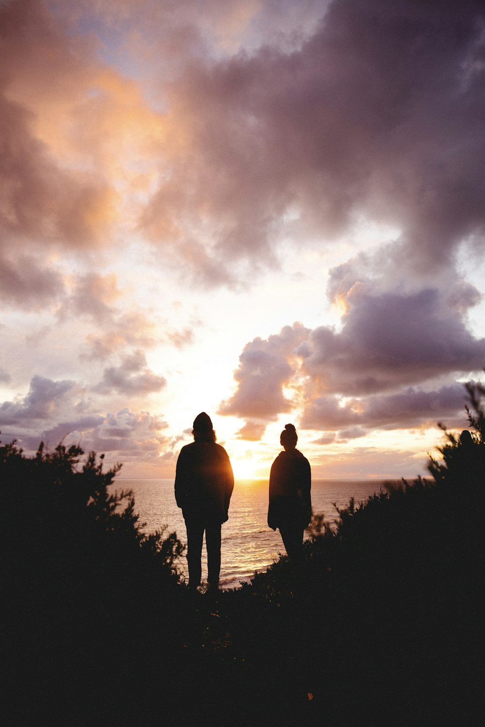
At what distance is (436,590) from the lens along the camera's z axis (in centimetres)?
244

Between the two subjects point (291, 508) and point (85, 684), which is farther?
point (291, 508)

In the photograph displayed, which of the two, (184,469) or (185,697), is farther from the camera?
(184,469)

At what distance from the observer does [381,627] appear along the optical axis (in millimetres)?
2547

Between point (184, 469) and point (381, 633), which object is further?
point (184, 469)

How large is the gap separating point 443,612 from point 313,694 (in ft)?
3.79

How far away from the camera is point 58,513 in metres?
2.22

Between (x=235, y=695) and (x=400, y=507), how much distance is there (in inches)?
83.8

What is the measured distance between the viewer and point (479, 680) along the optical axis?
6.73ft

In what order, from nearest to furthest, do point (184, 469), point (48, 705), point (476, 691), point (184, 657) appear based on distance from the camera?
point (48, 705)
point (476, 691)
point (184, 657)
point (184, 469)

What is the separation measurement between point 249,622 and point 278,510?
87.1 inches

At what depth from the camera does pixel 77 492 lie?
8.04 feet

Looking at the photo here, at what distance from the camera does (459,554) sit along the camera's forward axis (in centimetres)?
250

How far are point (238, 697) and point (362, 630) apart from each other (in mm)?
1032

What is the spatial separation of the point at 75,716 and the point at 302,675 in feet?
5.96

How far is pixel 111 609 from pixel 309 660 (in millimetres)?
1832

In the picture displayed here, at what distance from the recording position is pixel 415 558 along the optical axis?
8.87ft

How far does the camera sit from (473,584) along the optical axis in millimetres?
2328

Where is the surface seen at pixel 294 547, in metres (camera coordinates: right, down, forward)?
(0.89, 3.13, 5.89)

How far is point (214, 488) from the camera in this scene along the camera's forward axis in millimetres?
5273

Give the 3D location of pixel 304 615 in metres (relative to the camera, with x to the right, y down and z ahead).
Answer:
(0.61, 2.50, 3.43)

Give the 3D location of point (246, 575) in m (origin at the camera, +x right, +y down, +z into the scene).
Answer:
(0.12, 5.93, 9.70)

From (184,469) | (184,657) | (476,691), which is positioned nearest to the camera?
(476,691)
